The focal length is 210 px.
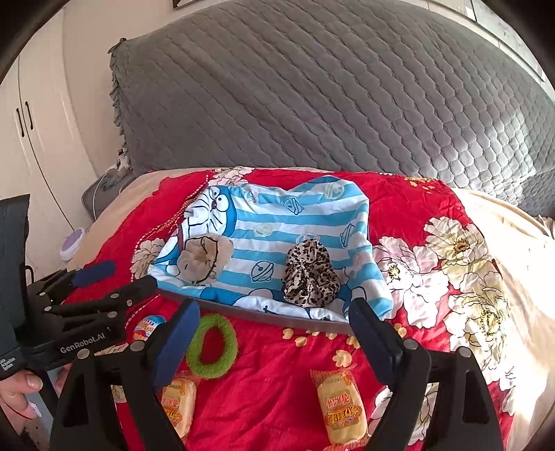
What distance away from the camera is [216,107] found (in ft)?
1.667

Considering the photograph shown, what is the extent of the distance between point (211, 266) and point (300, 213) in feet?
0.609

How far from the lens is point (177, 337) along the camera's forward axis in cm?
8.4

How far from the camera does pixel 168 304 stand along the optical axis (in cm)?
29.1

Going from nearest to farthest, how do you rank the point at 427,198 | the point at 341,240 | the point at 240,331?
the point at 240,331 → the point at 341,240 → the point at 427,198

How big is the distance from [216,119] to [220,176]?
7.64 inches

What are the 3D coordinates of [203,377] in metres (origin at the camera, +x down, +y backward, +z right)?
(0.154, -0.198, -0.082)

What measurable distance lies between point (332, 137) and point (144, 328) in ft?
1.897

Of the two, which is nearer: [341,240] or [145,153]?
[341,240]

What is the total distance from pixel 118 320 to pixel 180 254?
0.798 feet

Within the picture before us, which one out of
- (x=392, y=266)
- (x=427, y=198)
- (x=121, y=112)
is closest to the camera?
(x=392, y=266)

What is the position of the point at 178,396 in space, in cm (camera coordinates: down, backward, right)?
(17.4, -17.4, -10.9)

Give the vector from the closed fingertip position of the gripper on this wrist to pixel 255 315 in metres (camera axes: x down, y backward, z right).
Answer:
(0.050, -0.112, -0.026)

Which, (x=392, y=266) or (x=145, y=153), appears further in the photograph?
(x=145, y=153)

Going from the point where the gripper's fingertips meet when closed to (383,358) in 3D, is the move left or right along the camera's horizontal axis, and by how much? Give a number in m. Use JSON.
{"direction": "right", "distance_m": 0.043}

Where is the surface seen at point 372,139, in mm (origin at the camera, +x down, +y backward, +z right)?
(-273, -478, 255)

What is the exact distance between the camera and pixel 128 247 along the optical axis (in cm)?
36.0

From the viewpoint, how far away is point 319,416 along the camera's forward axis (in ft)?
0.537

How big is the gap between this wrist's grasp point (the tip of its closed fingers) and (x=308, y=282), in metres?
0.122

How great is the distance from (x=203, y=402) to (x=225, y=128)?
63.4 centimetres

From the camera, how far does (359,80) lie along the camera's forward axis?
39.0 centimetres

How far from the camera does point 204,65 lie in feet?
1.403

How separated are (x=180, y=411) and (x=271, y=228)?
1.026 ft

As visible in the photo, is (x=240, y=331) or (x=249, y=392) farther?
(x=240, y=331)

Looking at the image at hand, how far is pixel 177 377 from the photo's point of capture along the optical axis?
7.84 inches

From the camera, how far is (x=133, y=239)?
374 millimetres

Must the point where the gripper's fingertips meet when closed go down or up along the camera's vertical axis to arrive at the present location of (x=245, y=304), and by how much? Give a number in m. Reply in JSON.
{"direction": "down", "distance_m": 0.036}
